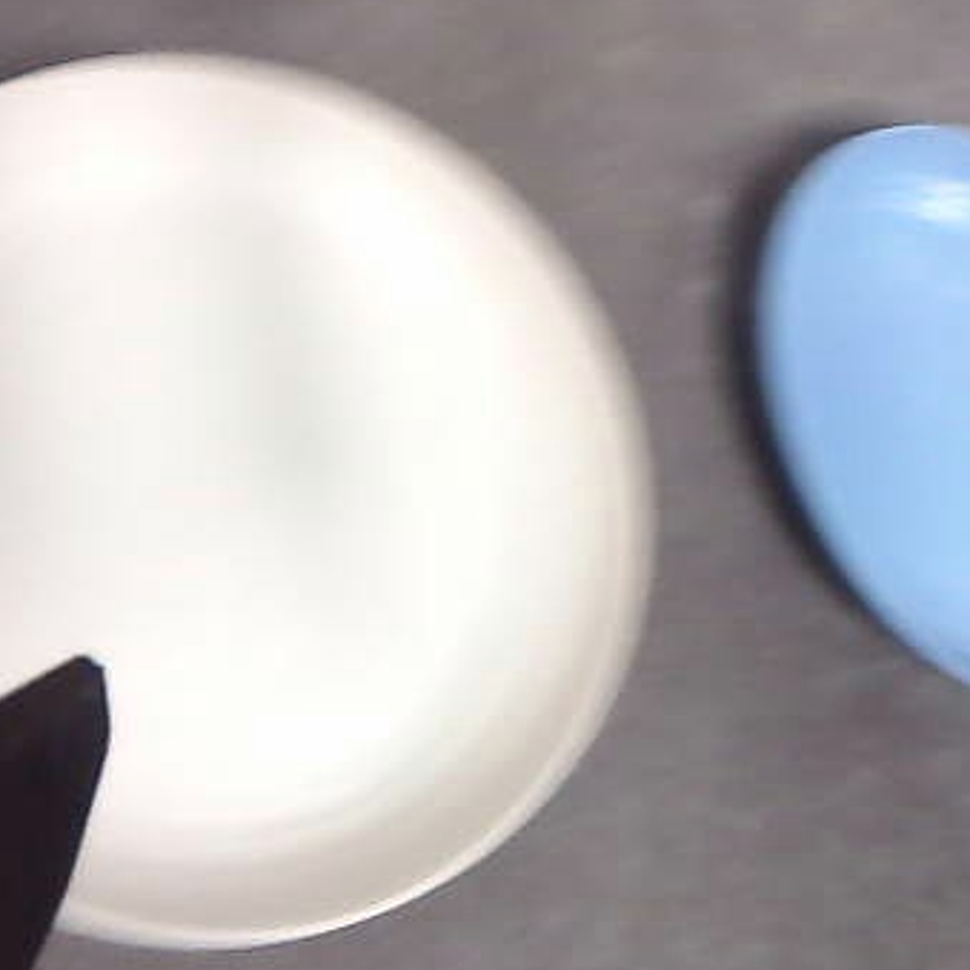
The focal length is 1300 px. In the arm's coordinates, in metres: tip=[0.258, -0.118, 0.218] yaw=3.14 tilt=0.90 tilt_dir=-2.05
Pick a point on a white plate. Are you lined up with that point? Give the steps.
White plate: pixel (187, 490)
Spot straight below the gripper: (151, 830)
Gap right in the image ~ -0.001 m
Gap up in the image ~ 0.075 m
Image right, in the arm's axes = (cos(yaw), sin(yaw)) = (cos(3.14), sin(3.14)) = (-1.000, 0.002)
Image up, in the arm's axes = (-sin(yaw), cos(yaw)) = (-0.002, -1.000)
Move = gap right * image right + gap up * image up = -0.001 * (-1.000, 0.002) + 0.075 * (-0.002, -1.000) = (0.001, -0.075) m
New position = tip + move = (0.258, -0.118) + (0.001, -0.075) = (0.259, -0.193) m
Length of the move = sqrt(0.001**2 + (-0.075)**2) = 0.075 m
Lined up (within 0.02 m)? 0.075 >= 0.02, so no
